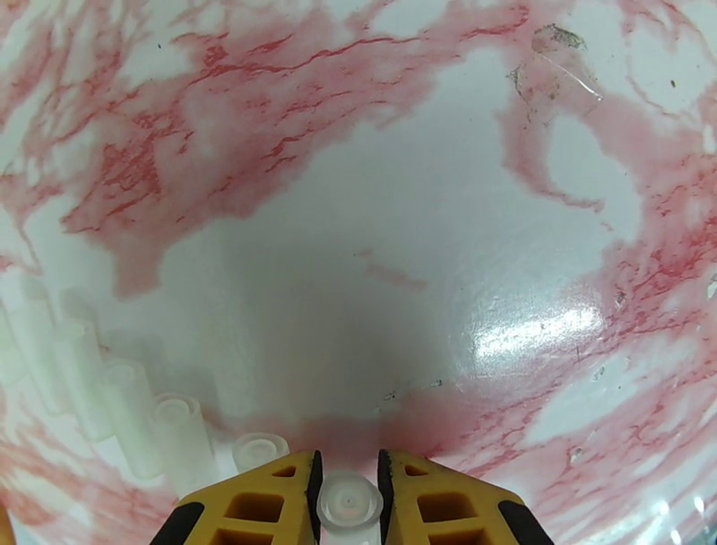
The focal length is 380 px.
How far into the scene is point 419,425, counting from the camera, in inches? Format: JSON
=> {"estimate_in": 3.6}
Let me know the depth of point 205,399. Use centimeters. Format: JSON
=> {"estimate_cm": 9.3}
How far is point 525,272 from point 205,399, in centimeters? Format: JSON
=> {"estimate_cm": 8.5}
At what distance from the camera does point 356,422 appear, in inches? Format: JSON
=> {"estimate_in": 3.6}
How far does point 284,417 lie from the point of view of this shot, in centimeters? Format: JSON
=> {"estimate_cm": 9.3}
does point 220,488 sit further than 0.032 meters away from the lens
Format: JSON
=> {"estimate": true}
